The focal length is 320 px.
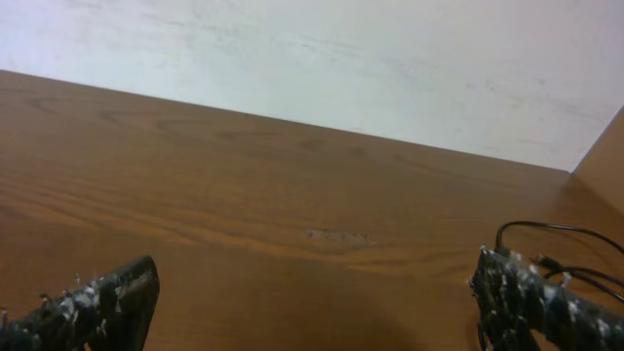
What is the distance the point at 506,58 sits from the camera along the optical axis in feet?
1.781

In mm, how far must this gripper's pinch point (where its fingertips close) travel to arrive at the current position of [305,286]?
214

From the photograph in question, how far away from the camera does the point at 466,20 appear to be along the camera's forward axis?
513mm

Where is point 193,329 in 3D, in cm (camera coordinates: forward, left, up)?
(24.5, 9.0, -12.1)

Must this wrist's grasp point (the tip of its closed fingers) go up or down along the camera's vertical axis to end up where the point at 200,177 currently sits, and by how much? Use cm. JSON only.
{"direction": "up", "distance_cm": 3.0}

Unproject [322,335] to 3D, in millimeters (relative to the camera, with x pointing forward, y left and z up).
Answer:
(259, -11, -133)

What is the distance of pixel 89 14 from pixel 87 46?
54 mm

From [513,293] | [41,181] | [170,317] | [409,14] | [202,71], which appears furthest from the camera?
[202,71]

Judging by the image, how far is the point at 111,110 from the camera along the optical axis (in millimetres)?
521

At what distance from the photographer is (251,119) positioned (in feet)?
1.932

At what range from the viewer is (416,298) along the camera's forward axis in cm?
30.8

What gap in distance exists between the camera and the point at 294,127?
0.596 metres

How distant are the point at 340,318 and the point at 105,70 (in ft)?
1.889

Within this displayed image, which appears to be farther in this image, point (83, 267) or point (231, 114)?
point (231, 114)

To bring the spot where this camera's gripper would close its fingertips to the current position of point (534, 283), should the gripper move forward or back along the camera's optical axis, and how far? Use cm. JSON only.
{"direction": "back", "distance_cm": 2.2}

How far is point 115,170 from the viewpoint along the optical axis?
39.2 centimetres

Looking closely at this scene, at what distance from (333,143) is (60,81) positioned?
513 mm

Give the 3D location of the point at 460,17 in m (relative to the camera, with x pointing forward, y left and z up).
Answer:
(0.510, -0.246, 0.255)

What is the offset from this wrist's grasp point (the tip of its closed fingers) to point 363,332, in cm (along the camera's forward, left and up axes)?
(17.3, -4.6, -10.0)

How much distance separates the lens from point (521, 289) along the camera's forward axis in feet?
0.246

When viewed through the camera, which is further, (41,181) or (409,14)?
(409,14)

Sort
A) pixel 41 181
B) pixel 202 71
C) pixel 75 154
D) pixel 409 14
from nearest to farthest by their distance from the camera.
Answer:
pixel 41 181 → pixel 75 154 → pixel 409 14 → pixel 202 71

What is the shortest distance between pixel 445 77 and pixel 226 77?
0.389 m

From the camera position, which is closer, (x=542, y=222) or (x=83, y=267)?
(x=83, y=267)

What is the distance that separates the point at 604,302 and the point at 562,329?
414 millimetres

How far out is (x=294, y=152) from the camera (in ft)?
1.690

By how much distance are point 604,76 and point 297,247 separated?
2.050 ft
